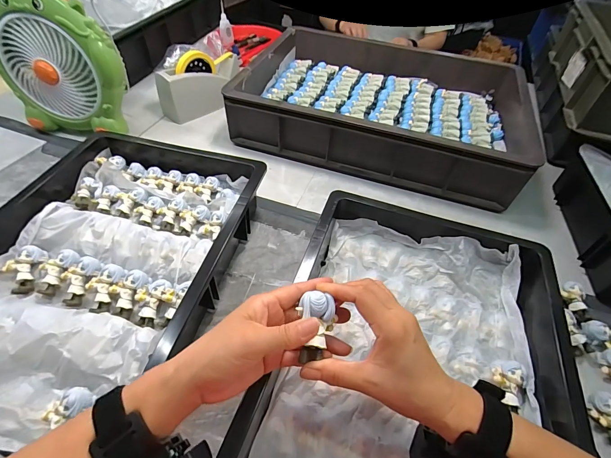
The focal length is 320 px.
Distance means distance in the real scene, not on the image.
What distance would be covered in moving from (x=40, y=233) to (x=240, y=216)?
0.862 feet

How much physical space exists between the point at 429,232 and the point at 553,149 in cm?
39.9

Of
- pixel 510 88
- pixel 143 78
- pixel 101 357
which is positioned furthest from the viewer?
pixel 143 78

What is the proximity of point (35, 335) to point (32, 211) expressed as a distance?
18.4cm

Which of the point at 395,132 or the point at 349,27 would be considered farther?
the point at 349,27

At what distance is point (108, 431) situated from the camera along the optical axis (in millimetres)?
213

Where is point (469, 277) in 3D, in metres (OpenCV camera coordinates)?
(0.225, 0.067, 0.438)

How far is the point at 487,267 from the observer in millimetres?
443

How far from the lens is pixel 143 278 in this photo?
15.29 inches

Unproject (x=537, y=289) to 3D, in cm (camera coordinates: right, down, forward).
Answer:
(29.5, 7.8, 40.8)

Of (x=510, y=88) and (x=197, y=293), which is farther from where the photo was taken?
(x=510, y=88)

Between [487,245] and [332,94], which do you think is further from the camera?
[332,94]

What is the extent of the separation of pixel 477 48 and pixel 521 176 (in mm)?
1414

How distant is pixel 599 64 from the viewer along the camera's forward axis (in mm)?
502

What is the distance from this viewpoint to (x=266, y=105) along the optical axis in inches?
22.03

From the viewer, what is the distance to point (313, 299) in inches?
10.74

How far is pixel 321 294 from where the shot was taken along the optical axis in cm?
27.8

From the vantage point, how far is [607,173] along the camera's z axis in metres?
0.542

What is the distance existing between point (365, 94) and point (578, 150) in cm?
40.2

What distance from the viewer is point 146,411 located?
22.0 centimetres

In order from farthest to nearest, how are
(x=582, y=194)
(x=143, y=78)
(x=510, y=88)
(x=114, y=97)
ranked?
(x=143, y=78)
(x=510, y=88)
(x=114, y=97)
(x=582, y=194)

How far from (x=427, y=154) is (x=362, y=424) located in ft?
1.362

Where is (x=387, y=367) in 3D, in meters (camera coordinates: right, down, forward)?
(0.064, 0.108, 0.250)
